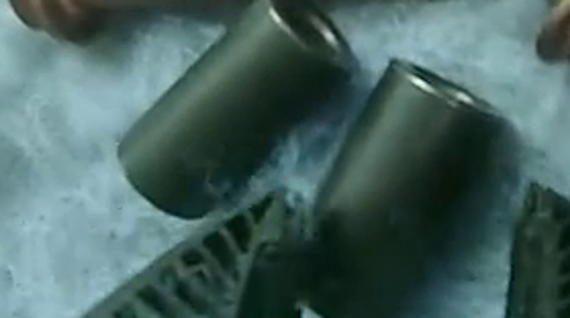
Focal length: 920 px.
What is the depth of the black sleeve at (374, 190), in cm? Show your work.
Actual span ≈ 1.9 cm
Opposite edges: (332, 166), (448, 235)
Span in the image = √((448 − 332)² + (235 − 166)²) = 135 px
Depth = focal length × actual span / span in the image = 920 × 1.9 / 135 = 12.9 cm
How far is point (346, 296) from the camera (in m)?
0.124
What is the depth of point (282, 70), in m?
0.129
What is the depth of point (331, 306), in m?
0.124
